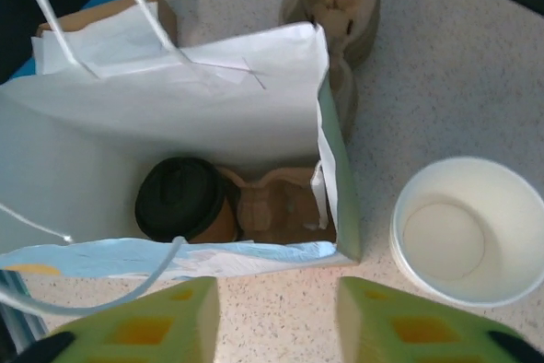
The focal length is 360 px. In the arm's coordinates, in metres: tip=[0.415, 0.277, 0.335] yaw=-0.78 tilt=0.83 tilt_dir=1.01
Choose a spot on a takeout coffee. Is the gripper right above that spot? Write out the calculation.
Takeout coffee: pixel (183, 202)
Where the gripper would land: (345, 288)
Error right in the image ≈ -0.132 m
Error up in the image ≈ 0.075 m
Image right, in the arm's axes = (cos(yaw), sin(yaw)) = (cos(-0.78), sin(-0.78)) = (0.711, -0.703)
Image up, in the arm's axes = (-sin(yaw), cos(yaw)) = (0.703, 0.711)
Move = error right × image right + error up × image up = -0.132 × (0.711, -0.703) + 0.075 × (0.703, 0.711) = (-0.041, 0.146) m
Target = tip + move = (0.415, 0.277) + (-0.041, 0.146) = (0.374, 0.423) m
Distance to move = √((-0.041)² + 0.146²) = 0.152 m
Lined up (within 0.02 m)? 0.152 ≥ 0.02, so no
